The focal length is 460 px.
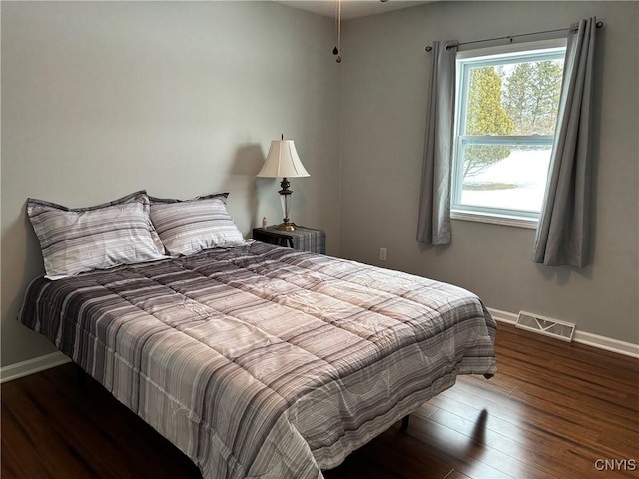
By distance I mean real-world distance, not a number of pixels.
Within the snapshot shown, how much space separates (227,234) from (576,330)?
2608 mm

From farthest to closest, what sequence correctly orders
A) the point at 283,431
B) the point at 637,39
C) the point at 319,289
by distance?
the point at 637,39, the point at 319,289, the point at 283,431

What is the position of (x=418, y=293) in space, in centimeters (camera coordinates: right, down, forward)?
(50, 27, 232)

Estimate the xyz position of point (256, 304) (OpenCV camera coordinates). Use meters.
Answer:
(-0.30, 0.31, 2.15)

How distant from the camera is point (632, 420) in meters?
2.36

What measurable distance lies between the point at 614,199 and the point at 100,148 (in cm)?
336

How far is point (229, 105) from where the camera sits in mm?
3623

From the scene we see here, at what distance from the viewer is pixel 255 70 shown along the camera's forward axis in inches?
148

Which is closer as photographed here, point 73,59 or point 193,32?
point 73,59

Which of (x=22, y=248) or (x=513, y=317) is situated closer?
(x=22, y=248)

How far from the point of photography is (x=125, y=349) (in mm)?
1882

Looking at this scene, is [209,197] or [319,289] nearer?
[319,289]

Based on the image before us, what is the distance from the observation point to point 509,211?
11.9 ft

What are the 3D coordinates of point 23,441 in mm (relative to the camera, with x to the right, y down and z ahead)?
(-1375, 939, 2141)

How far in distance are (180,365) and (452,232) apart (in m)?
2.83

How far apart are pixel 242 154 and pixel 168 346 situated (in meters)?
2.32

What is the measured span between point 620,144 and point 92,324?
326 centimetres

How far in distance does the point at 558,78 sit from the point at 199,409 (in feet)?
10.5

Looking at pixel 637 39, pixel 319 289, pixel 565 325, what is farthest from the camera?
pixel 565 325

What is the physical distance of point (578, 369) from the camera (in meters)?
2.88

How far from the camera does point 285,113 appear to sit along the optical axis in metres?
4.04

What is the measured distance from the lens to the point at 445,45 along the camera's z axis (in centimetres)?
365

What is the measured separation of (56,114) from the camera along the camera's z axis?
2723 millimetres
